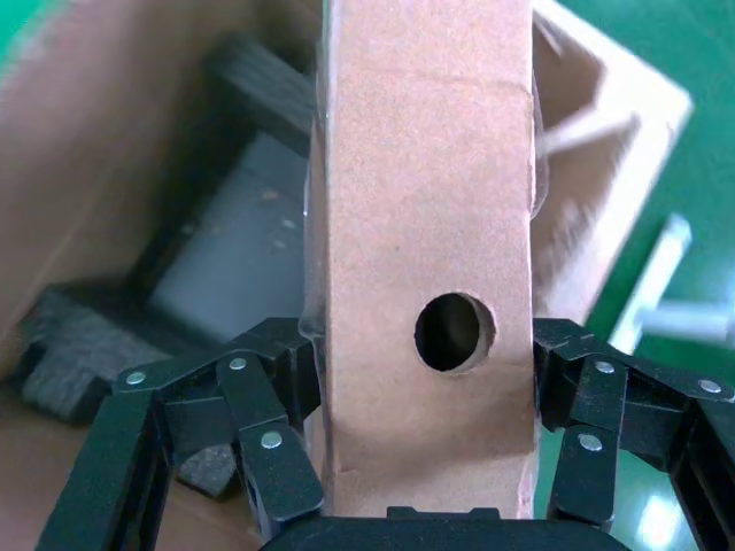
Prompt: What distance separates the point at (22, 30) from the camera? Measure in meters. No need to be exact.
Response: approx. 0.46 meters

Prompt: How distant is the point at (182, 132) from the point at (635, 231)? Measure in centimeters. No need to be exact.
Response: approx. 49 centimeters

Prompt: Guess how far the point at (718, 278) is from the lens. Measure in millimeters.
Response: approx. 575 millimeters

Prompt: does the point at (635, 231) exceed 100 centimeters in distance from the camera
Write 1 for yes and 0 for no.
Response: 0

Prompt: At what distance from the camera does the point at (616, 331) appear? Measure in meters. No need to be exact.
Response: approx. 0.56 meters

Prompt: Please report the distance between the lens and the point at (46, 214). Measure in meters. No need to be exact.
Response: approx. 0.37 meters

